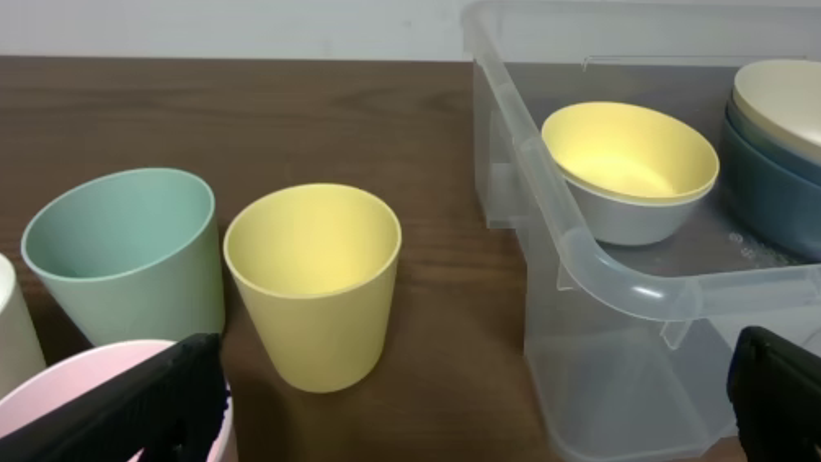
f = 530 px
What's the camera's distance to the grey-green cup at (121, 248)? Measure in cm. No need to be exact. It's roughly 27 cm from the lens.
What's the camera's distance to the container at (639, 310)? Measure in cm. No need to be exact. It's roughly 15 cm from the lens.
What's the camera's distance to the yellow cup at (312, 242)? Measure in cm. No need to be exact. It's roughly 27 cm from the lens.
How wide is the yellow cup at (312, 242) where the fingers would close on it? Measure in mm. About 67 mm across.
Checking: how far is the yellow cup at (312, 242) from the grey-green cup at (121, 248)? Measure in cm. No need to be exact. 10 cm or so.
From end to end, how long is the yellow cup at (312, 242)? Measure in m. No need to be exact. It's 0.10 m long.
